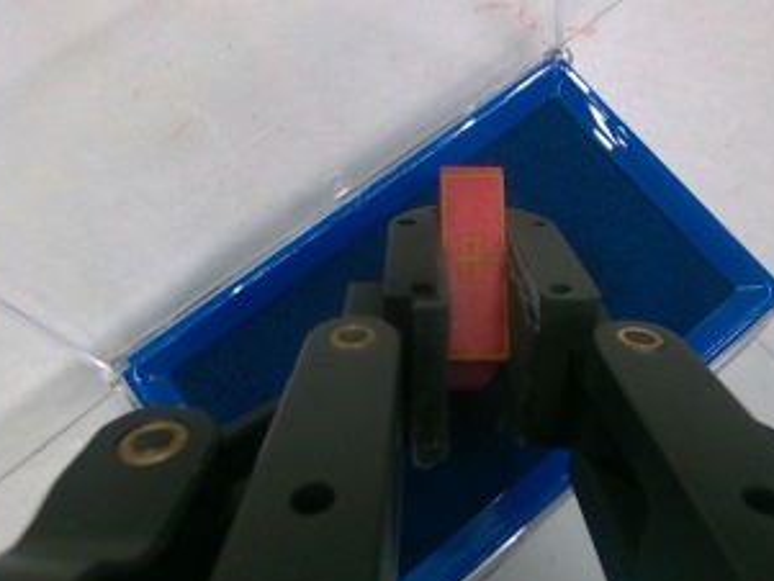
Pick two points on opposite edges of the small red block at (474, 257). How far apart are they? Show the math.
Real span ≈ 4.2 cm
Edges: (469, 169), (482, 384)
Span in pixels = √((482 − 469)² + (384 − 169)²) = 215 px
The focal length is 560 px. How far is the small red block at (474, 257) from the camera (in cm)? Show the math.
Depth = focal length × real span ÷ span in pixels = 560 × 4.2 ÷ 215 = 10.9 cm
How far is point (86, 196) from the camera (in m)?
0.151
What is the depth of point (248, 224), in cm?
14.9
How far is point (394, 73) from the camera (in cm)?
16.0
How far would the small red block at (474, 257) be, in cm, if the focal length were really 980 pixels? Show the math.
Depth = focal length × real span ÷ span in pixels = 980 × 4.2 ÷ 215 = 19.1 cm
